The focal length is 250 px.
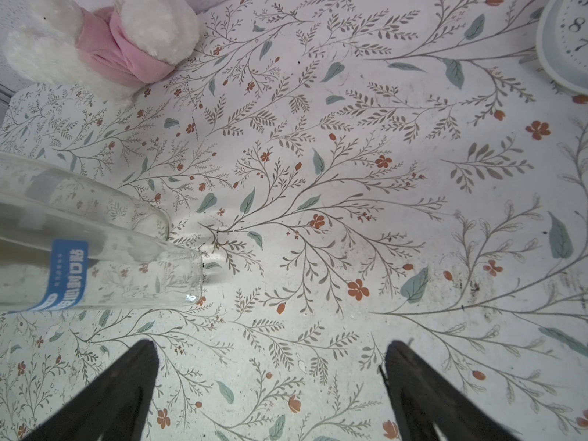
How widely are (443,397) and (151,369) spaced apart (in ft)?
0.320

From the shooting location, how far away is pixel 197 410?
26.0 cm

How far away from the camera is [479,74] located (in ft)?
0.888

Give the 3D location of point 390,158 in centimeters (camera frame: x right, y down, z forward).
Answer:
(10.1, -6.2, 27.3)

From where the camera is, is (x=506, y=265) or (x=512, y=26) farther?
(x=512, y=26)

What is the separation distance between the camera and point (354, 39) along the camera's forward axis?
1.064 feet

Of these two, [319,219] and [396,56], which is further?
[396,56]

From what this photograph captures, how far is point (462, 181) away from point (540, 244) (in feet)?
0.239

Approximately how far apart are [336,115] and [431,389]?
0.922ft

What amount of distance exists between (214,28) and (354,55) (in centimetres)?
25.8

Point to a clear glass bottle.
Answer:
[135,267]

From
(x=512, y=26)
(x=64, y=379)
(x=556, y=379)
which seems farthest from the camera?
(x=64, y=379)

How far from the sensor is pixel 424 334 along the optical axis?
22.8 cm

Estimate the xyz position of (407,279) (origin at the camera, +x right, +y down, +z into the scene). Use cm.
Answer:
(10.3, 5.0, 24.2)

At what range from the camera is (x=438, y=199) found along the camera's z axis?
25.2 centimetres

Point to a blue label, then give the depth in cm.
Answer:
(68, 267), 15.3 cm

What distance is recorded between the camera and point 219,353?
0.269m

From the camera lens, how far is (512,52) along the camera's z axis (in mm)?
267

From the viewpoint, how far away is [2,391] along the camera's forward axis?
340 millimetres
